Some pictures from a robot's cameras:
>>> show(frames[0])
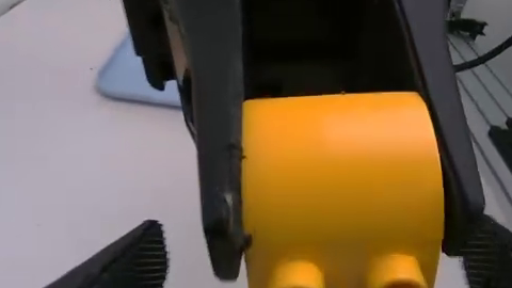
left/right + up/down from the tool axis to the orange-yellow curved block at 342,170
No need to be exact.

Just 0 cm to the right and 3 cm up.

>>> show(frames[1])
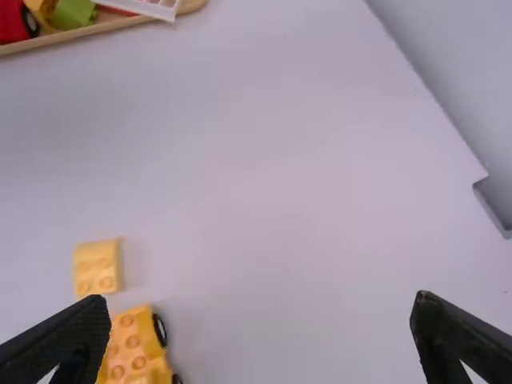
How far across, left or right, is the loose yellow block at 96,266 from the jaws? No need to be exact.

It comes to 13 cm to the left.

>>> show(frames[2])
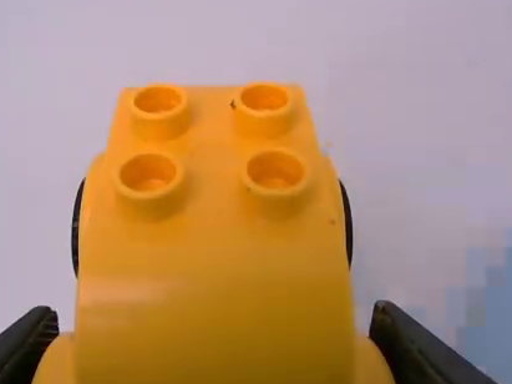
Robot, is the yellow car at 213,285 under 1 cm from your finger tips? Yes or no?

no

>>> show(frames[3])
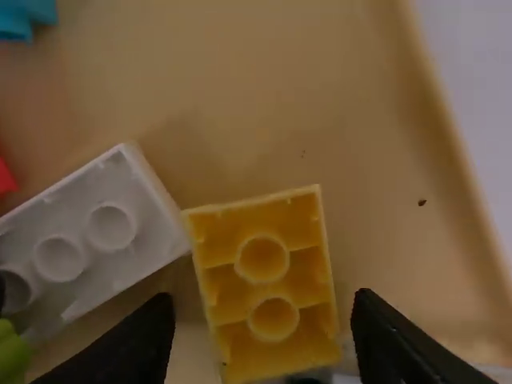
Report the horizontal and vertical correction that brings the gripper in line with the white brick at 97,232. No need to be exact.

4 cm to the left and 3 cm up to line up with the white brick at 97,232.

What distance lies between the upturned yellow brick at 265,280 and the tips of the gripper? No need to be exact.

2 cm away.

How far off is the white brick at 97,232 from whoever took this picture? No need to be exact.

8 cm, roughly.

